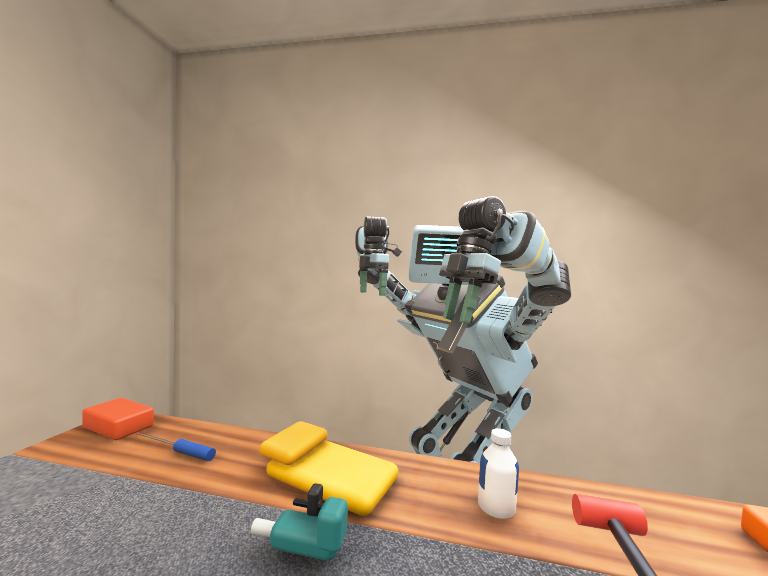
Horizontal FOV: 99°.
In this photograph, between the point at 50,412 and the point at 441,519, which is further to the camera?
the point at 50,412

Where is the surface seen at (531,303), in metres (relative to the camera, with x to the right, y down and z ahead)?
(0.393, 0.041, 0.878)

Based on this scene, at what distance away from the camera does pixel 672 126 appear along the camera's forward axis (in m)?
1.686

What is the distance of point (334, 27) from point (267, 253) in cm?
139.5

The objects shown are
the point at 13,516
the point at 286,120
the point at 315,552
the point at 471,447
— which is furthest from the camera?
the point at 286,120

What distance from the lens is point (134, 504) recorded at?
1.875 ft

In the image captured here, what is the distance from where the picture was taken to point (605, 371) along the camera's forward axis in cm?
180.4

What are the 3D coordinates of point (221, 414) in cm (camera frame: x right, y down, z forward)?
(-113.1, 88.0, 229.7)

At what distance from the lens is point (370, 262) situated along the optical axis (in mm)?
1067

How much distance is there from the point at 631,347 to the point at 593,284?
38.9 centimetres

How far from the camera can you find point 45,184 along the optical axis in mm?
1557

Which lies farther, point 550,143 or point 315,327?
point 315,327

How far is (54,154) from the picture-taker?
1.585 metres

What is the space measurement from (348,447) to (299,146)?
6.162ft

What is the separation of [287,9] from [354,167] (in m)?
0.880

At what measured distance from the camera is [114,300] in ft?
6.263

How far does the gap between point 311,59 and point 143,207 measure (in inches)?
54.76

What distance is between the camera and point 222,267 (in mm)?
2238

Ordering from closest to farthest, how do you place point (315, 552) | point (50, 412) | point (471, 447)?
point (315, 552) → point (471, 447) → point (50, 412)

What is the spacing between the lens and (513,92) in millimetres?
1826

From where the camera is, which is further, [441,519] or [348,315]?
[348,315]

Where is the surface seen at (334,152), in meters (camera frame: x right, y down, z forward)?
(-0.307, -0.839, 2.044)

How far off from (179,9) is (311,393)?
2353 mm
